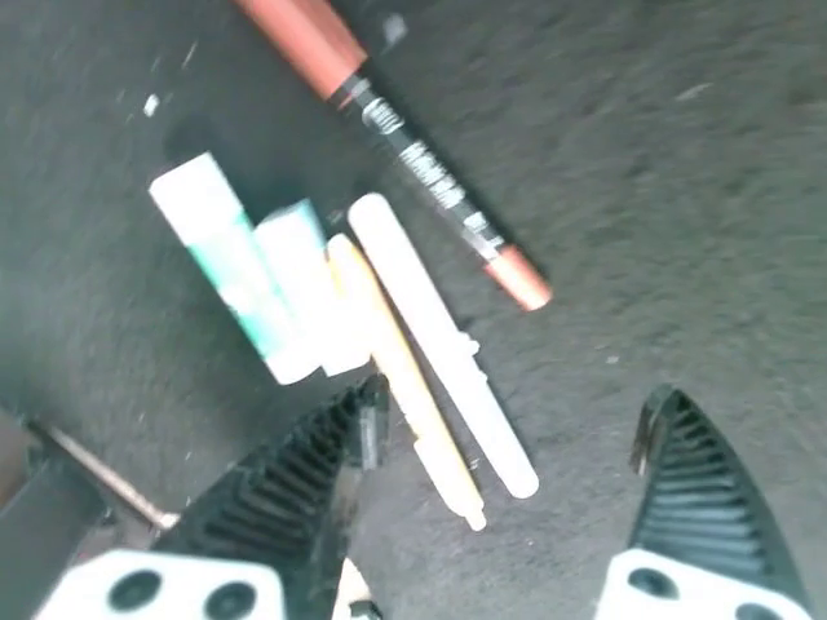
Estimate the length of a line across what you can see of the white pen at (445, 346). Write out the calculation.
True size ≈ 1.8 cm
Edges: (427, 357), (466, 334)
Size in pixels = √((466 − 427)² + (357 − 334)²) = 45 px
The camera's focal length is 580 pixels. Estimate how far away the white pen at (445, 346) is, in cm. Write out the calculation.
Distance from the camera = focal length × true size / size in pixels = 580 × 1.8 / 45 = 23.2 cm
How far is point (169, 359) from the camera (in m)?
0.233
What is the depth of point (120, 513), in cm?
26.7
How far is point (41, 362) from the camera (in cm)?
23.4
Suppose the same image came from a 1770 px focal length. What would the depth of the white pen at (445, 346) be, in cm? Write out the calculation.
Distance from the camera = focal length × true size / size in pixels = 1770 × 1.8 / 45 = 70.8 cm
